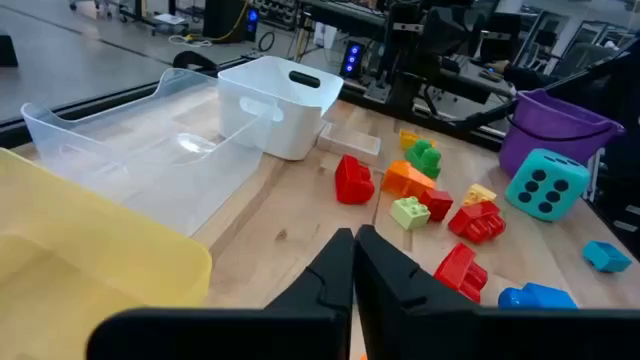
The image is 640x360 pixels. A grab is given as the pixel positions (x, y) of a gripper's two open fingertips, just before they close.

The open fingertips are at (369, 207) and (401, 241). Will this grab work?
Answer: No

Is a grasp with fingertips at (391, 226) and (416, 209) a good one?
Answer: No

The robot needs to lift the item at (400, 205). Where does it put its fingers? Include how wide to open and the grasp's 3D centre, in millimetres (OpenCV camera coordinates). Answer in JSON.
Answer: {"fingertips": [[387, 200], [424, 236]], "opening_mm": 66, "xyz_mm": [96, 40, 376]}

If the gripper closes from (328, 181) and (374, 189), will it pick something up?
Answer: Yes

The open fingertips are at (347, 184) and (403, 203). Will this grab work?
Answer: No

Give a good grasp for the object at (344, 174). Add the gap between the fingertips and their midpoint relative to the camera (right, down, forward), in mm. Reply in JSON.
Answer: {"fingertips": [[320, 180], [382, 191]], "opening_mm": 80, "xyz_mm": [36, 4, 400]}

